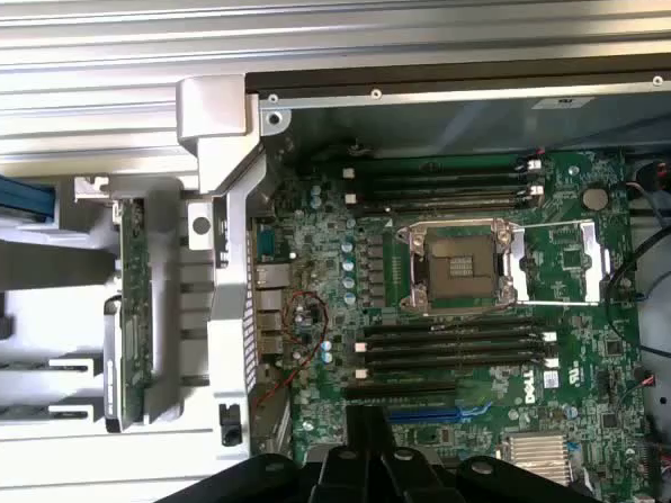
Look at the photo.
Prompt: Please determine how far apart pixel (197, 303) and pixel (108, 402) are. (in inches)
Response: Close to 4.2 in.

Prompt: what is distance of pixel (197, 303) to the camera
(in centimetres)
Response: 37.9 cm.

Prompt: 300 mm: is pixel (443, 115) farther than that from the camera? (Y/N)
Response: N

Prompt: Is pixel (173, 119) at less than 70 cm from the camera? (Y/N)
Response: Y

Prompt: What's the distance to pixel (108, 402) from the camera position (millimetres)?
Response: I'd say 295 mm.

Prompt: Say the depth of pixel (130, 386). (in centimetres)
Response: Somewhere near 30.4 cm.

